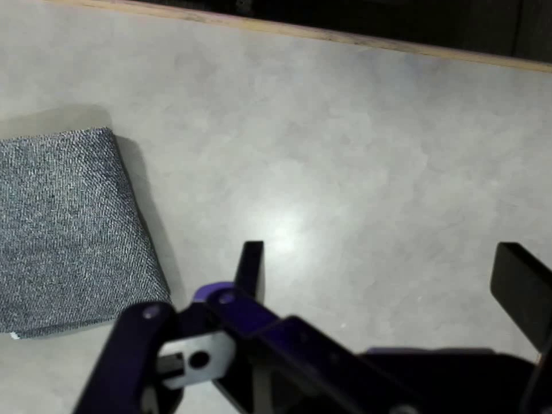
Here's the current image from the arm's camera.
Query: Does the spot at (376, 224) lie farther from the camera than the towel at (49, 230)?
Result: Yes
Query: Less than 100 cm from the camera: is that where the spot at (265, 180) is?
Result: Yes
Query: What depth does the camera see the spot at (134, 234) at, in cm? Use a full sentence.
Result: From where the picture was taken, the spot at (134, 234) is about 51.4 cm away.
Query: Measure the straight-line distance from the spot at (376, 224) to the towel at (49, 230). Give it in cm. Use a full sentence.
Result: The distance of the spot at (376, 224) from the towel at (49, 230) is about 41.0 cm.
Query: Depth estimate for the spot at (4, 183), please. Give it in cm. Use a full sentence.
Result: The estimated depth of the spot at (4, 183) from the camera is 48.2 cm.
